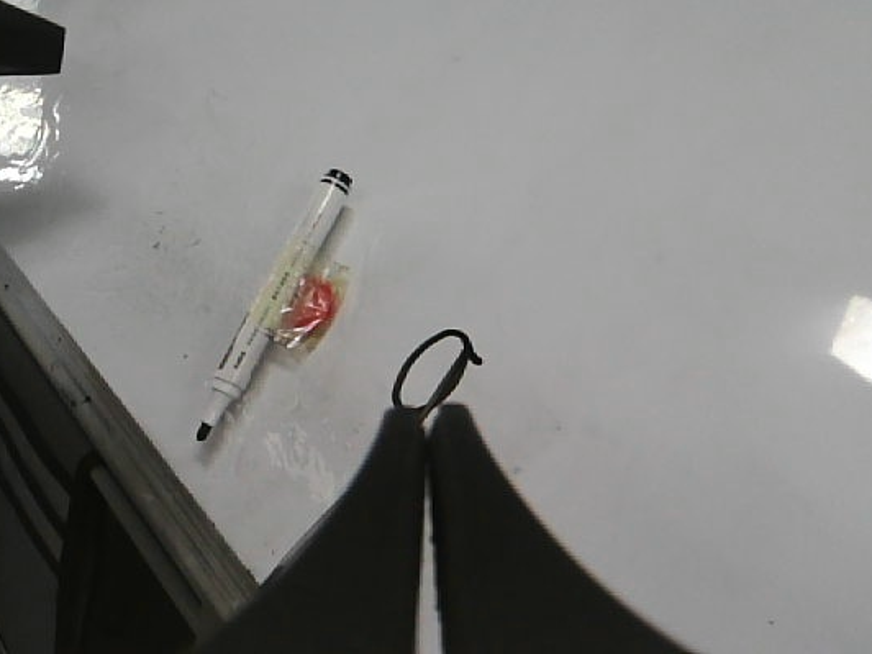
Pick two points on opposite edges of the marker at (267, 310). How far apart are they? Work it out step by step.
True size: about 14.6 cm
Edge pixels: (199, 439), (341, 171)
Apparent size = sqrt((341 - 199)^2 + (439 - 171)^2) = 303 px
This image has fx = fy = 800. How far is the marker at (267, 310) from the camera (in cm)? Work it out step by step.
Distance = focal length * true size / apparent size = 800 * 14.6 / 303 = 38.5 cm
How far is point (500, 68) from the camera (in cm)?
41.8
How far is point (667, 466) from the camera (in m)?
0.289
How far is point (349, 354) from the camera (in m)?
0.361
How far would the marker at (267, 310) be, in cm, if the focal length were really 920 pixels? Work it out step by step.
Distance = focal length * true size / apparent size = 920 * 14.6 / 303 = 44.3 cm
